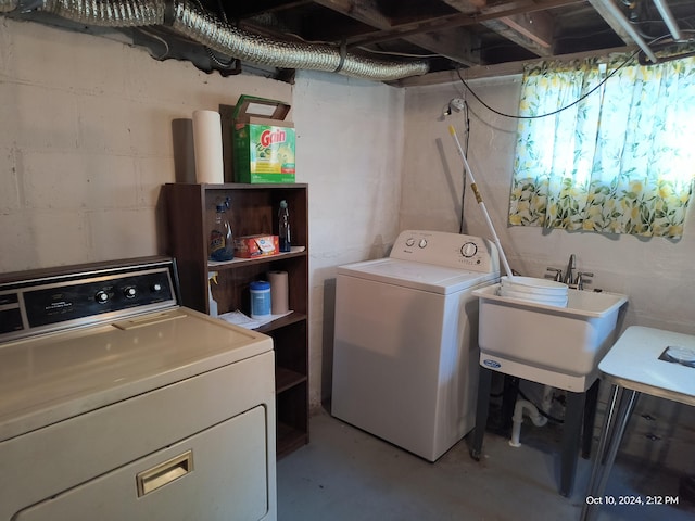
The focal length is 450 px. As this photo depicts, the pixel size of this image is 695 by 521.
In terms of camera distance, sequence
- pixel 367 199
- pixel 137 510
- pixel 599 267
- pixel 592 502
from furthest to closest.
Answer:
pixel 367 199 → pixel 599 267 → pixel 592 502 → pixel 137 510

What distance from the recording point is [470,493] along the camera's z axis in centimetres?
203

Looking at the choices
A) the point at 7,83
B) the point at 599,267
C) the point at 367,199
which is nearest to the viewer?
the point at 7,83

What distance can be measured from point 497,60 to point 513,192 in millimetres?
738

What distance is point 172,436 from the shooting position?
1.16 meters

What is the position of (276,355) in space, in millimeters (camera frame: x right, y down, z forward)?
(-373, 499, 2381)

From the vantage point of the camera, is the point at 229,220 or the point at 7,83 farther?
the point at 229,220

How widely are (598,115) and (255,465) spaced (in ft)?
7.00

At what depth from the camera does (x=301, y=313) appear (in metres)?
2.23

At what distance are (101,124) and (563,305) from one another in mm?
2012

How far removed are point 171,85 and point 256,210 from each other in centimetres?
64

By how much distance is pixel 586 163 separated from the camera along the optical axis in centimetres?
223

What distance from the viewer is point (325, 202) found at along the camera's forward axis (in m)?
2.57

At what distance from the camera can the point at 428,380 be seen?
215 centimetres

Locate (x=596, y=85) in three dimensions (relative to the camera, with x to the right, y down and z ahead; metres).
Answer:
(1.19, -0.84, 2.16)

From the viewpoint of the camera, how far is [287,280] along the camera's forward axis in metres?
2.23

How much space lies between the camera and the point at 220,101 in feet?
6.60

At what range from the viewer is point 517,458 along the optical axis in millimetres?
2281

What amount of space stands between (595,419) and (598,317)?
3.03ft

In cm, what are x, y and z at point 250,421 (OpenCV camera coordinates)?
(-29, 48, 136)

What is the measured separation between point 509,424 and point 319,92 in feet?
6.88

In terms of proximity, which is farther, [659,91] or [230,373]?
[659,91]

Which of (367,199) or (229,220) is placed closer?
(229,220)
